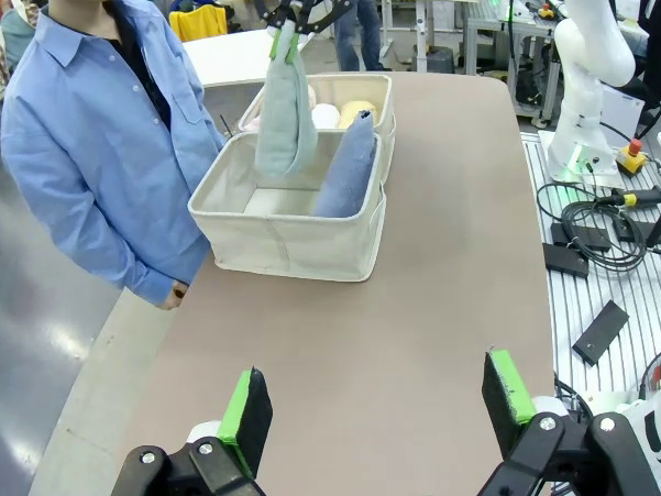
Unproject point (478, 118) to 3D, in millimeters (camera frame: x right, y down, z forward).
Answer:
(366, -323, 903)

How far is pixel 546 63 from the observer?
2265 mm

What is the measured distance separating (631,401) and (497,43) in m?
2.958

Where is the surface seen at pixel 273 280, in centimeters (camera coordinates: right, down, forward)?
(-9.5, 5.4, 65.2)

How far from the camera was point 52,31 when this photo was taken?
1.577 ft

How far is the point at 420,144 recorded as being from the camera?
2.797ft

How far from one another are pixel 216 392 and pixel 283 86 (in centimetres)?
42.5

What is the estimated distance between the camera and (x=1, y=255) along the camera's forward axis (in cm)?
224.3

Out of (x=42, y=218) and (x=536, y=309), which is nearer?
(x=536, y=309)

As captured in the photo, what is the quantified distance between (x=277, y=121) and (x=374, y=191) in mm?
194

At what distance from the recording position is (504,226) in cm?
67.0

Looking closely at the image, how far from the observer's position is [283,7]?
0.405 m

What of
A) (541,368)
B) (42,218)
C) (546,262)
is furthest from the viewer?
(546,262)

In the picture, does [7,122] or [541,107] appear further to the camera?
[541,107]

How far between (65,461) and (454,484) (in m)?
1.654

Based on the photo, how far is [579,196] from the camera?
0.894 m

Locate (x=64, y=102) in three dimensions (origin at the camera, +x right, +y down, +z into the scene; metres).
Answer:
(-0.459, -0.253, 0.547)

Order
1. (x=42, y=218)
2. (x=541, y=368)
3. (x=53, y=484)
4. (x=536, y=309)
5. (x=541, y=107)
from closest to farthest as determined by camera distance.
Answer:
(x=541, y=368)
(x=536, y=309)
(x=42, y=218)
(x=53, y=484)
(x=541, y=107)

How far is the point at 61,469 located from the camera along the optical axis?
1.225 metres

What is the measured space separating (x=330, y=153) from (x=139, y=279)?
1.654 ft

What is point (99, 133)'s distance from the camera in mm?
626

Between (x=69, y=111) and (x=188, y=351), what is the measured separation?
0.463 m

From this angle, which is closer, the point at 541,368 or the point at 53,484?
the point at 541,368
